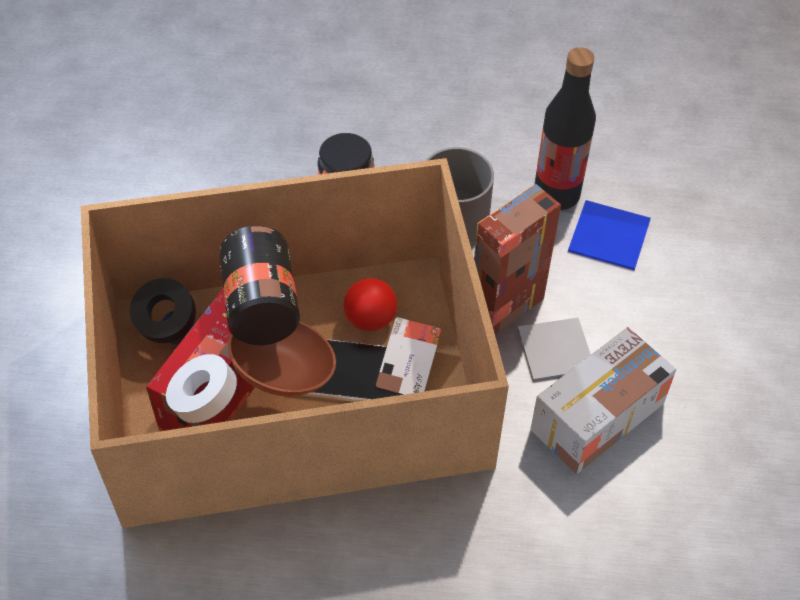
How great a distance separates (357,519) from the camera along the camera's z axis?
1.284 metres

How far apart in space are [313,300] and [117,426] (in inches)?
11.13

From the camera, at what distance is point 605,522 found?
128.5 centimetres

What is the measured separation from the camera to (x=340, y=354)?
54.76 inches

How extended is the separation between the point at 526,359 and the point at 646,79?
49.4 cm

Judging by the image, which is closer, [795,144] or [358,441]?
[358,441]

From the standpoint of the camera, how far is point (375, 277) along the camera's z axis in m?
1.465

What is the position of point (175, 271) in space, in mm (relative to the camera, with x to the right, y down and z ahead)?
(-260, -33, 1416)

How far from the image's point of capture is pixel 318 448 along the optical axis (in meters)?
1.214

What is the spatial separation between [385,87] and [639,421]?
1.948 feet

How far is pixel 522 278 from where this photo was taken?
136.9 centimetres

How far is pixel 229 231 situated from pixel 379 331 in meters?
0.208

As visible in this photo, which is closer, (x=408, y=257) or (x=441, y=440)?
(x=441, y=440)

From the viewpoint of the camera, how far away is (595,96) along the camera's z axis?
1.649 meters

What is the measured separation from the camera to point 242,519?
128.3cm

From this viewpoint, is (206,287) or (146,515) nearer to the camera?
(146,515)

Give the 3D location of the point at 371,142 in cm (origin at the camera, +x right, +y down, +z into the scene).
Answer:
(-3.7, -20.6, 159.6)
